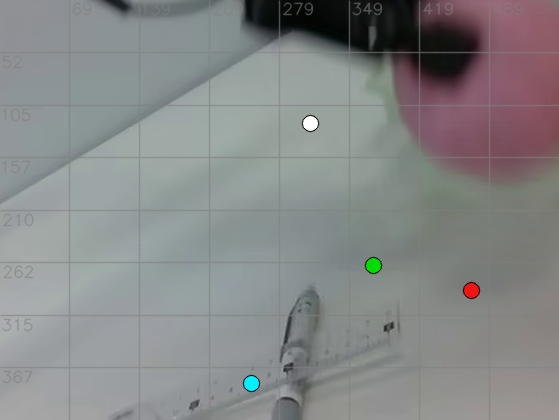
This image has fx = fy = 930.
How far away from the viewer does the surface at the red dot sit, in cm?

Depth: 44.1 cm.

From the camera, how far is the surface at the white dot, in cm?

Around 72.8 cm.

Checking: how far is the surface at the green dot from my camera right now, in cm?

That's 49.4 cm.

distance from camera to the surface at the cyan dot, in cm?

Somewhere near 44.3 cm.

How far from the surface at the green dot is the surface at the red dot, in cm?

I'd say 6.7 cm.

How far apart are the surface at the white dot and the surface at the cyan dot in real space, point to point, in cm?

32.3 cm or so.

